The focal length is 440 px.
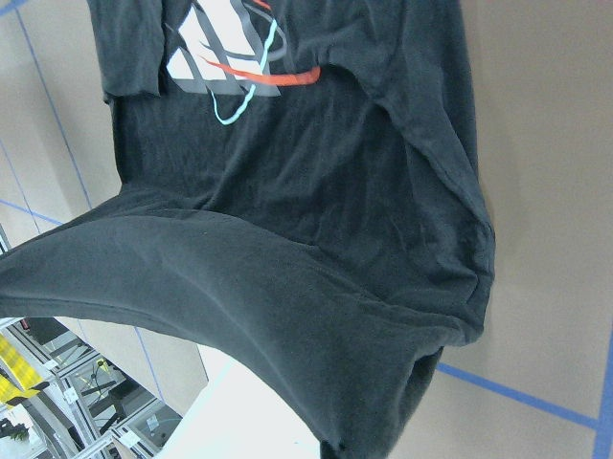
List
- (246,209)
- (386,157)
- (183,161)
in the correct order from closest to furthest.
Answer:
(386,157)
(246,209)
(183,161)

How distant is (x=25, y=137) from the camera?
2.876 ft

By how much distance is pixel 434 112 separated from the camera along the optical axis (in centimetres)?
28.5

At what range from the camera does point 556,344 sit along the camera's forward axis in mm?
308

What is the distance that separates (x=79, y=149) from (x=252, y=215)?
0.425m

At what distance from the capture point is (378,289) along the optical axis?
1.159ft

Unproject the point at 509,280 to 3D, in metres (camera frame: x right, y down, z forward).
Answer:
(0.142, 0.037, 0.311)

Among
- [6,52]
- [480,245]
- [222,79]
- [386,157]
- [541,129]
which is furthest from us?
[6,52]

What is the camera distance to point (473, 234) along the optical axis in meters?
0.309

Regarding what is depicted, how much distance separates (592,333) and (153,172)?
19.47 inches

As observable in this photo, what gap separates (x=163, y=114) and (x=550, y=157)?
40.6 centimetres

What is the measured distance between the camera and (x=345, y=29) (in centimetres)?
31.4

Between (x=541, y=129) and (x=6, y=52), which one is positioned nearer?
(x=541, y=129)

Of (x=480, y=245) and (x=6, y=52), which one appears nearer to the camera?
(x=480, y=245)

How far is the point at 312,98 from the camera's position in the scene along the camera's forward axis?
1.174ft

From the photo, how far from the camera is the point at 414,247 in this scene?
1.138 feet

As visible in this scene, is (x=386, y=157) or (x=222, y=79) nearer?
(x=386, y=157)

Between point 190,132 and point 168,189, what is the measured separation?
0.341ft

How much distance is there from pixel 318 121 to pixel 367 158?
0.172ft

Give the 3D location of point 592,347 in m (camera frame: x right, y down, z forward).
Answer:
(0.188, 0.079, 0.292)

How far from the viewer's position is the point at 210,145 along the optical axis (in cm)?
47.3

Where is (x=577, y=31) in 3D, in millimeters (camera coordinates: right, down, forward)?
(139, -102, 228)

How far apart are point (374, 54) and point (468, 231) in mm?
140
